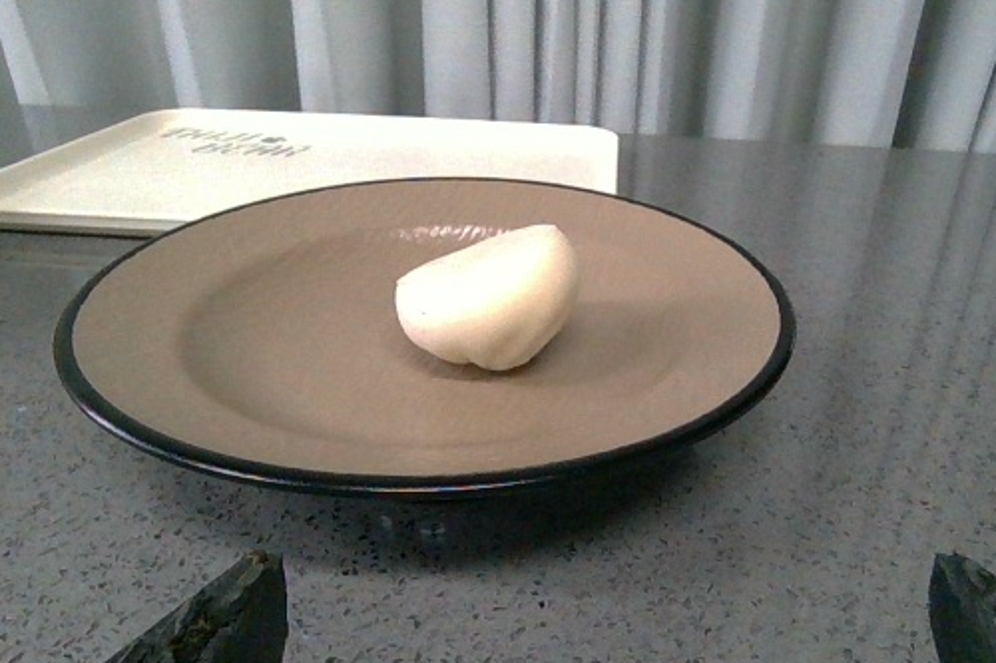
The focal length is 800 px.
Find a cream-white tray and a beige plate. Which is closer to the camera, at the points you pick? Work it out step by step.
Cream-white tray: pixel (160, 170), depth ≈ 55.0 cm
Beige plate: pixel (240, 347), depth ≈ 26.4 cm
Compare the depths: 26.4 < 55.0
Closer to the camera: beige plate
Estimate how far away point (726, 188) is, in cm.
54.3
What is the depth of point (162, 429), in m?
0.182
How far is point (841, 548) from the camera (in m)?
0.221
